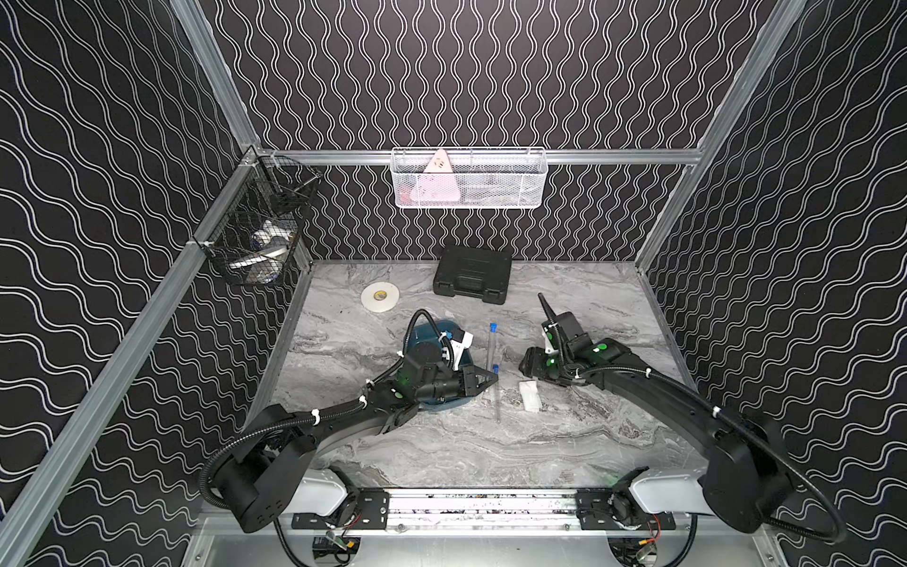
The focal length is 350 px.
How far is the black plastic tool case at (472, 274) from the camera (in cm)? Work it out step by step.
True size ≈ 23.7 cm
Edges: (436, 268), (509, 279)
Size in pixels = √((509 − 436)² + (279 − 268)²) = 74 px
Distance = focal length × true size ÷ size in pixels = 350 × 23.7 ÷ 74 = 112.1 cm
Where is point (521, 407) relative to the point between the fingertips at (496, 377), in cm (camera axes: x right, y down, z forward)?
7.8, 10.1, 11.9
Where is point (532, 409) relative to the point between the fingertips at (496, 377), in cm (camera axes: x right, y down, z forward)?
10.4, 10.7, 11.8
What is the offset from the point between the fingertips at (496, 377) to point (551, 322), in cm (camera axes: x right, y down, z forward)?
9.1, -13.1, -11.8
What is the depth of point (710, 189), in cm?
94.0
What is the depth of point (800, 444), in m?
0.670
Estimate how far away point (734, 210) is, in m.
0.846
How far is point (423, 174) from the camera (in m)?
0.927
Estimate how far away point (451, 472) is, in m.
0.817
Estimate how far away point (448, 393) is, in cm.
71.4
